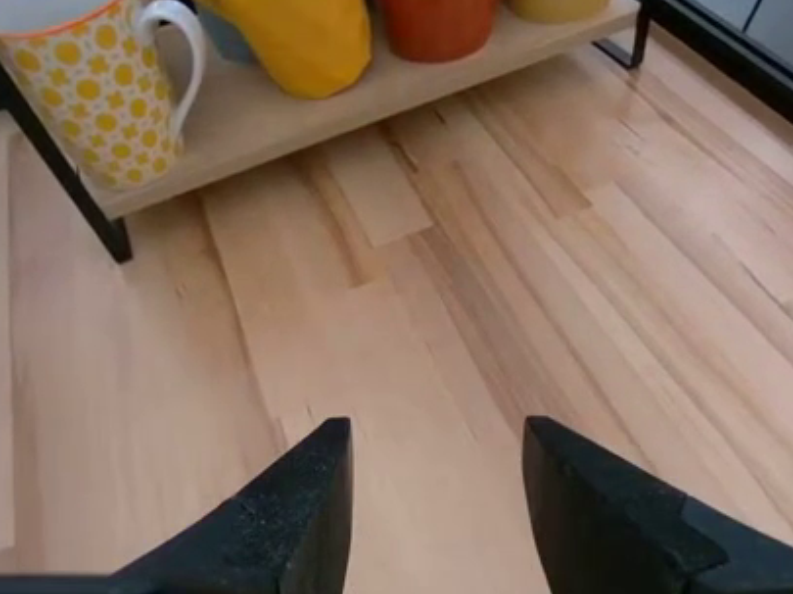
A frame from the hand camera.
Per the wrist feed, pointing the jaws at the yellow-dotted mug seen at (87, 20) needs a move up.
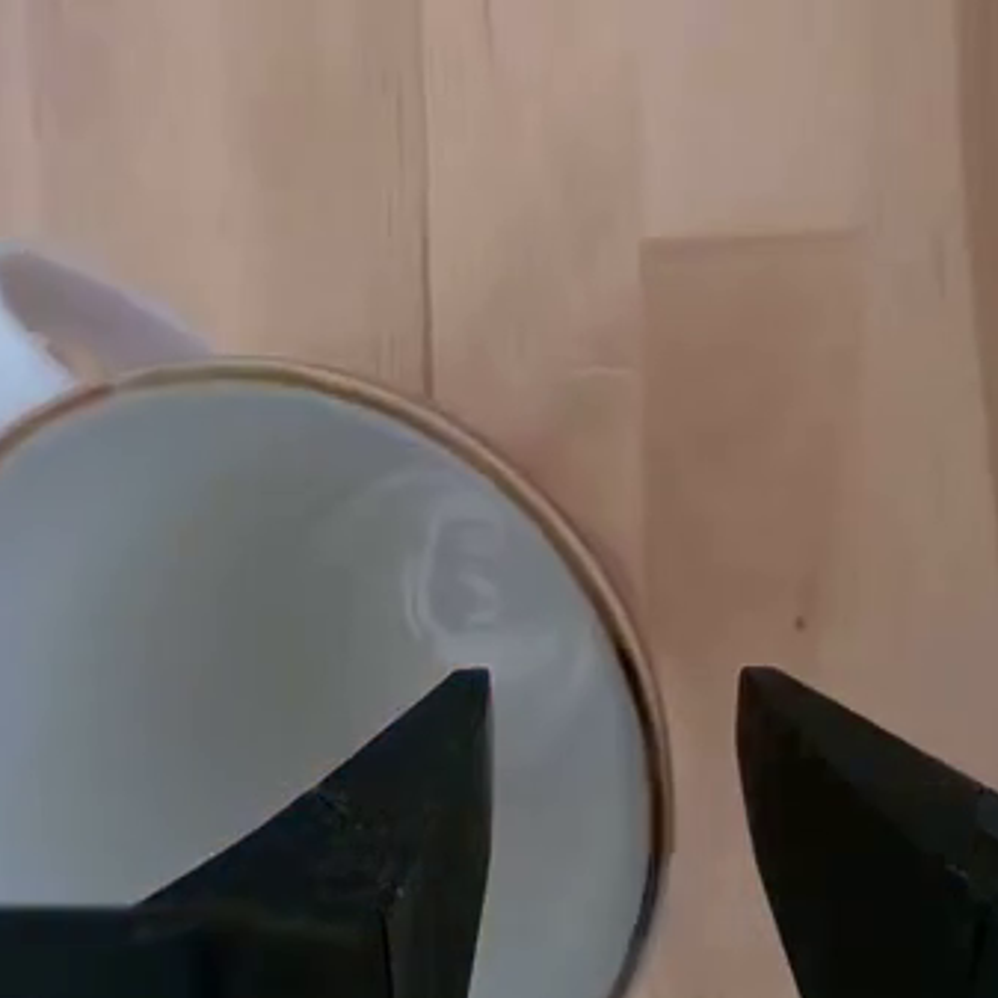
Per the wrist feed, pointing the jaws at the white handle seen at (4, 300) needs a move up.
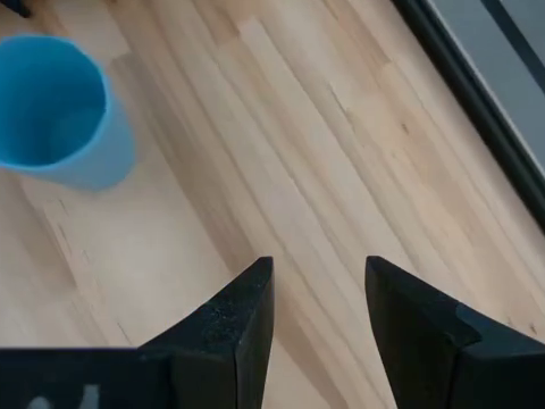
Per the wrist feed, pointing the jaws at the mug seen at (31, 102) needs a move up.
